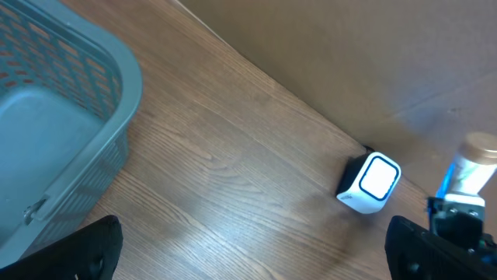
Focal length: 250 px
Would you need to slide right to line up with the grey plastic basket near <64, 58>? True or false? False
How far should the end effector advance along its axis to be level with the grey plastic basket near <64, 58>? Around 10.0 inches to go.
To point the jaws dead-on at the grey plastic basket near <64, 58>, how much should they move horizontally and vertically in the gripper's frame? The gripper should go 9.1 inches to the left and 1.1 inches up.
